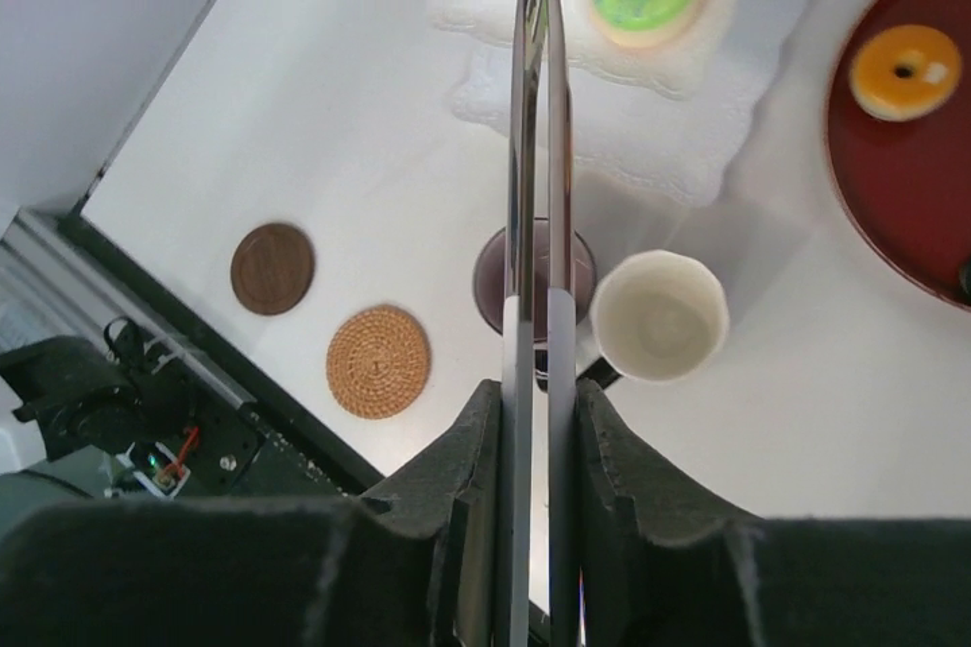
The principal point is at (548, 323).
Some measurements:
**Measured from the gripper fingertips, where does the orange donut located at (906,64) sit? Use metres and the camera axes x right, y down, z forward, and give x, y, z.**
(0.265, -0.208, 0.273)

